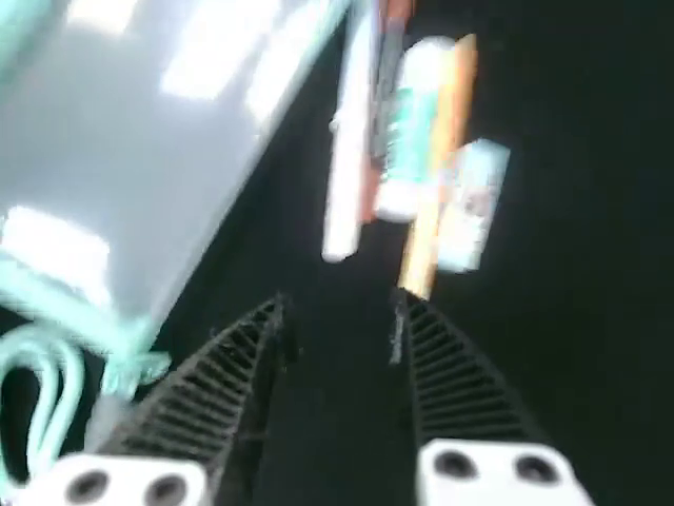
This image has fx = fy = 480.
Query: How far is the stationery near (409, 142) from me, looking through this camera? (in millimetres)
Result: 214
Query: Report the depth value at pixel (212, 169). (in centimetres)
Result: 21.0
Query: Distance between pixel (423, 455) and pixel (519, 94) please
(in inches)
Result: 8.3
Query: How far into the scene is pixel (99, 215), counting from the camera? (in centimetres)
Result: 20.1
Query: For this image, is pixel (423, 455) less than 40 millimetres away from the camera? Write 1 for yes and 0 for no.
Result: 0
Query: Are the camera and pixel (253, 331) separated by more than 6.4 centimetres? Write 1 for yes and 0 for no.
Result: 1
